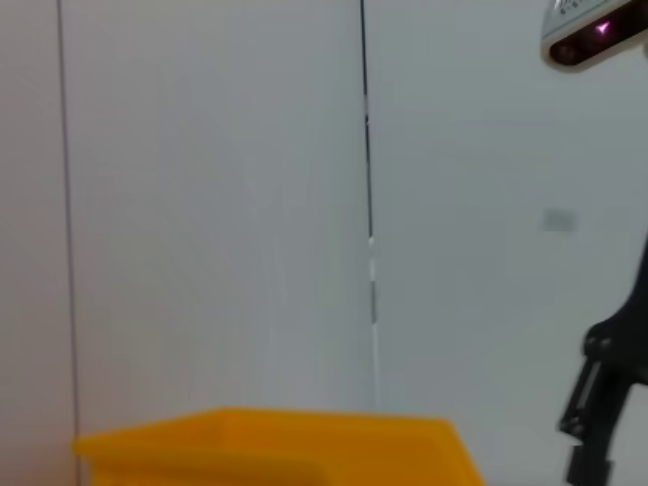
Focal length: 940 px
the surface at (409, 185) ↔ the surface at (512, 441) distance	27.1 cm.
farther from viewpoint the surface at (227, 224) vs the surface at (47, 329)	The surface at (227, 224).
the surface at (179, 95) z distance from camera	73.2 cm.
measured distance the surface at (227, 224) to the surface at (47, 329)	20.4 cm.
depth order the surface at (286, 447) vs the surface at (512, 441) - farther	The surface at (512, 441).
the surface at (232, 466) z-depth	48.9 cm.
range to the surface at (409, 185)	95.1 cm.
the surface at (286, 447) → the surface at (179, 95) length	28.5 cm.
